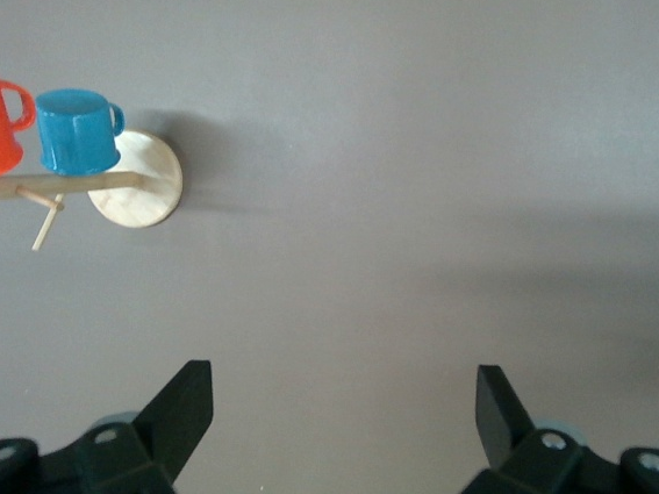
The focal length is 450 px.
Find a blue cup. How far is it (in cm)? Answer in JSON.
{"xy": [79, 122], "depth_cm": 44.2}
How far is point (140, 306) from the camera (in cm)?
63.2
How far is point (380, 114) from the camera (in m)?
0.58
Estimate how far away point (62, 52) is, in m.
0.59
